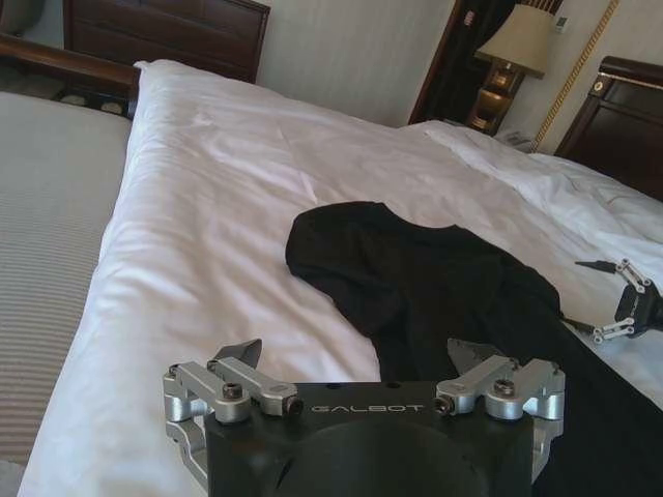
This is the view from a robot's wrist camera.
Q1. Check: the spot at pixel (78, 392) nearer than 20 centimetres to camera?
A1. No.

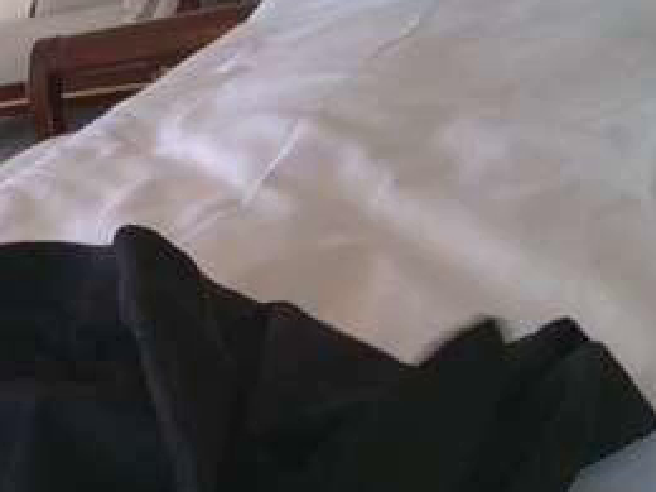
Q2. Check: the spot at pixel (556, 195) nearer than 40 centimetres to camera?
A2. No.

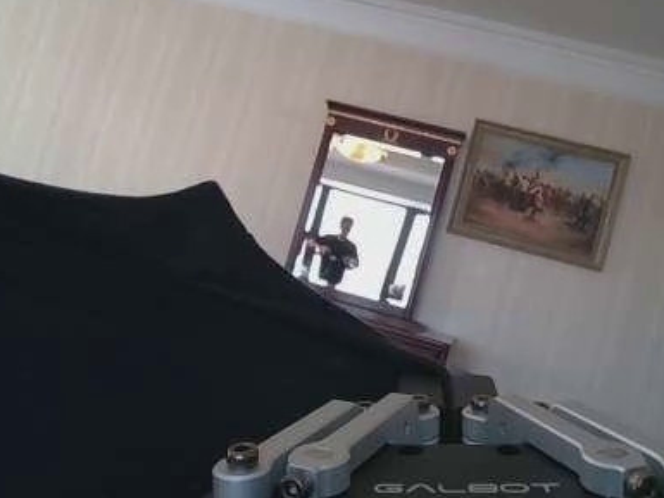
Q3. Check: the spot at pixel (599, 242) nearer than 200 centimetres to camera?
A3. No.

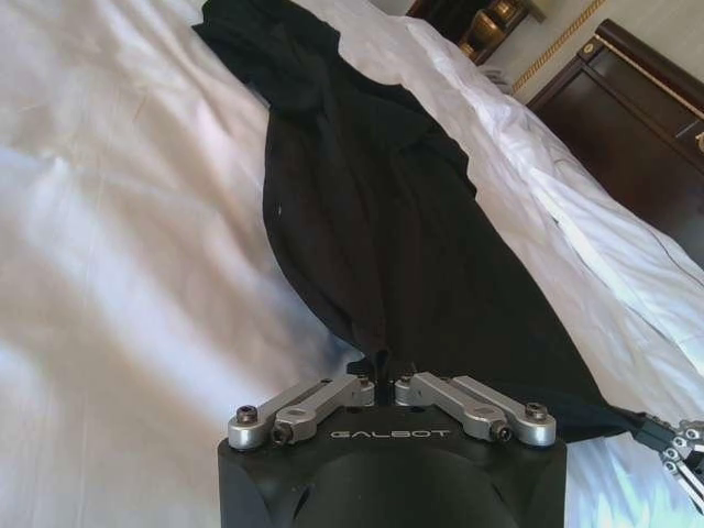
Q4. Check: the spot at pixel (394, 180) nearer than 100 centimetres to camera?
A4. Yes.

